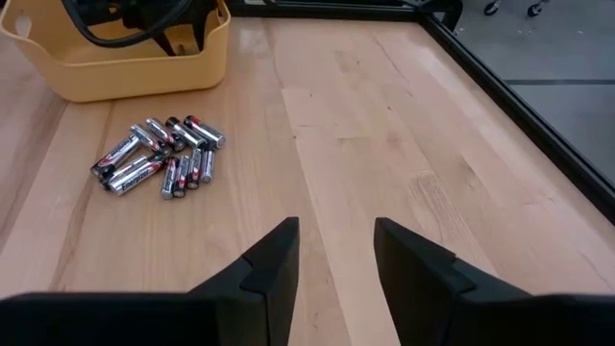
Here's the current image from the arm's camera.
Suppose another picture is butted against this photo's right edge. Is the thin dark battery @ (184, 160) nearer that shared border than the opposite edge? no
Which way, left or right, should the thin dark battery @ (184, 160) be pushed, as seen from the camera, to bring it to the middle of the picture? right
